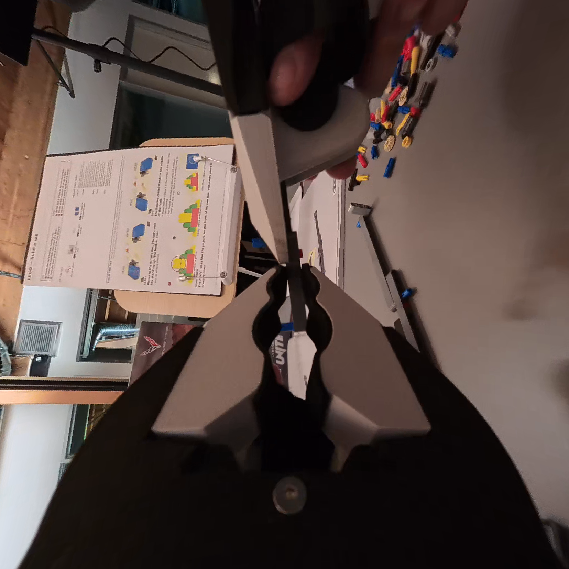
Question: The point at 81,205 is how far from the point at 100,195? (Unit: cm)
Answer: 4.7

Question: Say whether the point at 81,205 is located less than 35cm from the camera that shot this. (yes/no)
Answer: No.

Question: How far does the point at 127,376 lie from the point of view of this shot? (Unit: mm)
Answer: 3549

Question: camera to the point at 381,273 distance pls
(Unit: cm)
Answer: 23.1

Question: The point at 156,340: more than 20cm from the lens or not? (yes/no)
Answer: Yes.

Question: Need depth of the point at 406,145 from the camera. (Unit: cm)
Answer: 22.9

